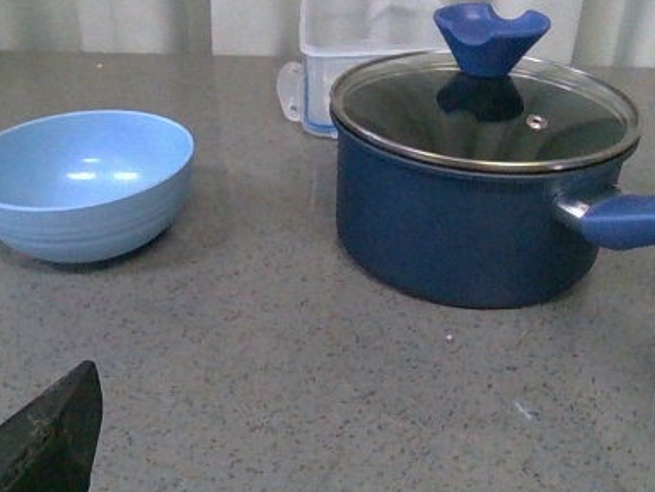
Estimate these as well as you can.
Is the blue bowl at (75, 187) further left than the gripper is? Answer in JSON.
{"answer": true}
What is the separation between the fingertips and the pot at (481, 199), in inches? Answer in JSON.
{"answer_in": 9.3}
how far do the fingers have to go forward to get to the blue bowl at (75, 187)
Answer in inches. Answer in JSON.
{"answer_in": 13.0}
